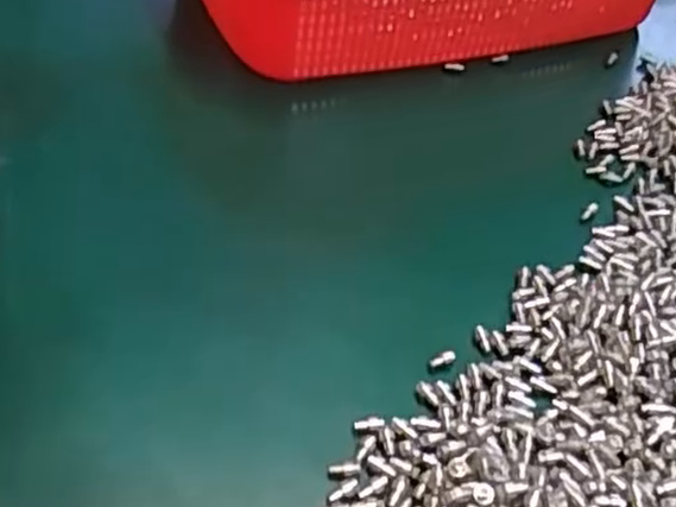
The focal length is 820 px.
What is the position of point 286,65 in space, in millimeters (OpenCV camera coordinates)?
(-25, -91, 394)

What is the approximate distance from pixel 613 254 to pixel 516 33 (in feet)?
0.47

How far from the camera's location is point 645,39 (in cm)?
45.4

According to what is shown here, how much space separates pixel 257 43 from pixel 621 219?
0.610ft

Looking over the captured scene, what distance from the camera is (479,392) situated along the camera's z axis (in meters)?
0.28

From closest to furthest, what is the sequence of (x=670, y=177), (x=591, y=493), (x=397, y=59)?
(x=591, y=493) → (x=670, y=177) → (x=397, y=59)

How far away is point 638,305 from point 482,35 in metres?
0.17

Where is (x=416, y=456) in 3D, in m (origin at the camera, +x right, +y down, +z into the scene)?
(0.025, 0.063, 0.262)

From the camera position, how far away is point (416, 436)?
26.7cm

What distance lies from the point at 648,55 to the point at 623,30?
0.81 inches

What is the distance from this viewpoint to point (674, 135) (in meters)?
0.38

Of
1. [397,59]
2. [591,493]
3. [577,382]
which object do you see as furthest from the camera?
[397,59]

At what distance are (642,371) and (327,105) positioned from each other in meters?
0.20

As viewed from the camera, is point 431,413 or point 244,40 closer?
point 431,413

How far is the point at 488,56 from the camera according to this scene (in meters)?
0.42

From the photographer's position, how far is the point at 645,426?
0.27m

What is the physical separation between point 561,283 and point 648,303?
0.03m

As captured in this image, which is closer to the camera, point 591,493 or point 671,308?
point 591,493

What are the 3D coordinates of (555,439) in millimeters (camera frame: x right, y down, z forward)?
(70, 59, 267)

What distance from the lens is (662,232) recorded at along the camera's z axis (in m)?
0.34

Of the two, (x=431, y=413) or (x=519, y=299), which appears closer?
(x=431, y=413)

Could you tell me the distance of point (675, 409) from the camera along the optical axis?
27.4cm

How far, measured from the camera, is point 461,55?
1.356ft
